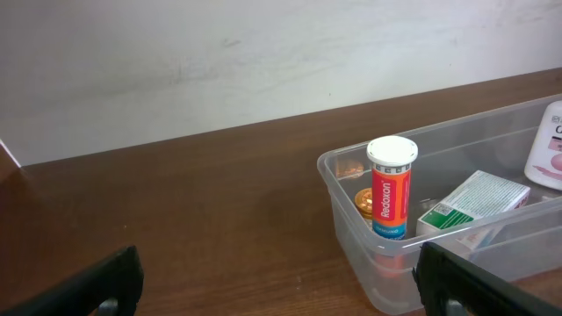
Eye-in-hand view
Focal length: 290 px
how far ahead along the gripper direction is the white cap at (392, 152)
0.114 metres.

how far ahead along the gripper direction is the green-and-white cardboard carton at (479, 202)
0.174 metres.

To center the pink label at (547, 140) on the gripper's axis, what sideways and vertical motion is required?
Right by 0.293 metres and down by 0.046 metres.

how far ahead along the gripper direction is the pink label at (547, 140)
0.219 metres.

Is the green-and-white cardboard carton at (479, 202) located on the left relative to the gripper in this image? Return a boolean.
False

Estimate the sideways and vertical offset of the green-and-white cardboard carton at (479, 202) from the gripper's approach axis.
Right by 0.205 metres and down by 0.097 metres.

